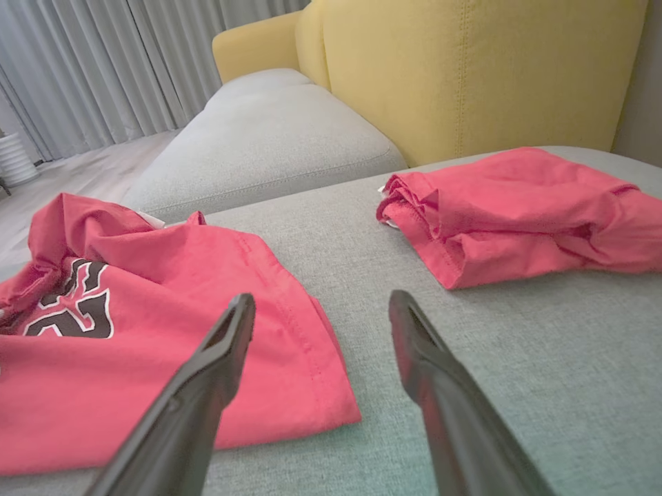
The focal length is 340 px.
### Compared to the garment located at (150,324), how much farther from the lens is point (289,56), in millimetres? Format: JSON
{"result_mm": 2308}

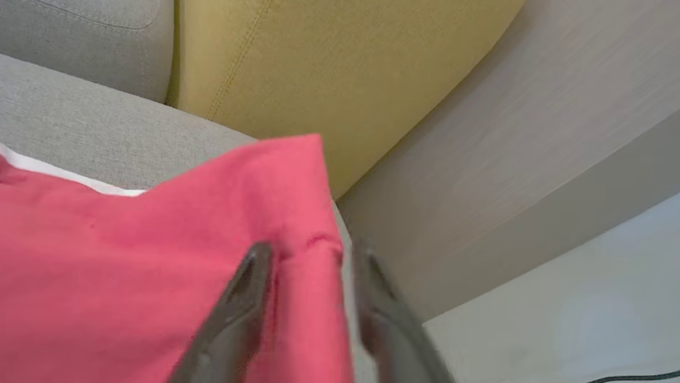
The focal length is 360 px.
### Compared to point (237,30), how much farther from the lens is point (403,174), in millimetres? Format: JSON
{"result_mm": 162}

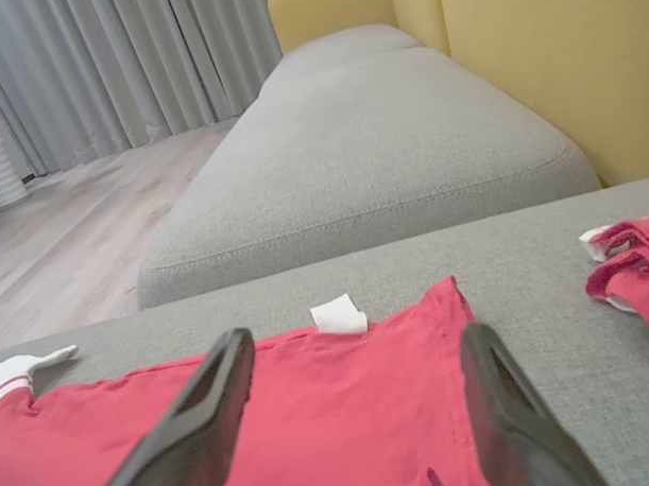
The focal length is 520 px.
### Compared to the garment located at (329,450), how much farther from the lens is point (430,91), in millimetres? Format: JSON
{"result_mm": 660}

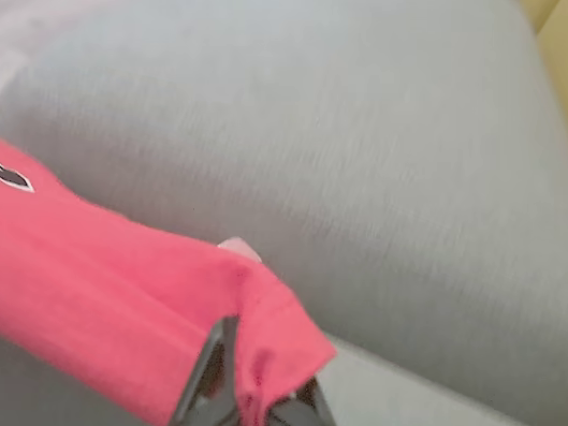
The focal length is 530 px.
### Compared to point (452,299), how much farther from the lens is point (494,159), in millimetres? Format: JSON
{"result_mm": 127}

